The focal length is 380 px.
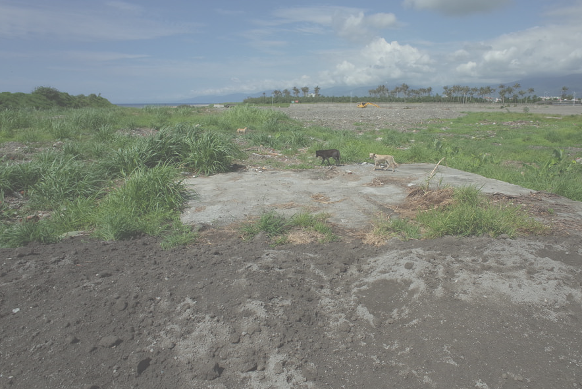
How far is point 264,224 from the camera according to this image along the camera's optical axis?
4.55 meters

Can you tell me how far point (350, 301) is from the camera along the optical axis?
320 cm

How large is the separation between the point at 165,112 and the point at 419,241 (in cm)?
1584

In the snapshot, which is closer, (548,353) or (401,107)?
(548,353)

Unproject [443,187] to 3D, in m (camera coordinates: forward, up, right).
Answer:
(5.64, 0.10, 2.29)

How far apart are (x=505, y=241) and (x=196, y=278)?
124 inches

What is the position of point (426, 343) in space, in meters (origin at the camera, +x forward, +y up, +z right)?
(2.63, -1.04, 0.95)

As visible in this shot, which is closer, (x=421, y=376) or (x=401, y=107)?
(x=421, y=376)

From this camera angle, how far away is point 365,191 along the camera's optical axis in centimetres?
630

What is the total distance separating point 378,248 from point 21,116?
1357 centimetres

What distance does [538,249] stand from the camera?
3.70m

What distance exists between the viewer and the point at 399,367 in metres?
2.46

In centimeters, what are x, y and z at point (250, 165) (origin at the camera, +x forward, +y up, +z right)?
(846, 65, -91)

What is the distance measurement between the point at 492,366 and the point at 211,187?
5.02 m

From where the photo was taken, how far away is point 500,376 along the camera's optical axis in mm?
2320

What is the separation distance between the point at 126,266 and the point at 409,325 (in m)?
2.69

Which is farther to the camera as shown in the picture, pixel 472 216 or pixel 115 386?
pixel 472 216

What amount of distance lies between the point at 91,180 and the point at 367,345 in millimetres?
5398

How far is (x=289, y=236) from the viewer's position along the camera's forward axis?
4434mm

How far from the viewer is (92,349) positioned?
2564 mm

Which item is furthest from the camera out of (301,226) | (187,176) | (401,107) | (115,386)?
(401,107)

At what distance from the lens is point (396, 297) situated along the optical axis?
319 centimetres

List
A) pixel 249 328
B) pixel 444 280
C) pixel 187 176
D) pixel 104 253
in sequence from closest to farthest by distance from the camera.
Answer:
pixel 249 328 < pixel 444 280 < pixel 104 253 < pixel 187 176
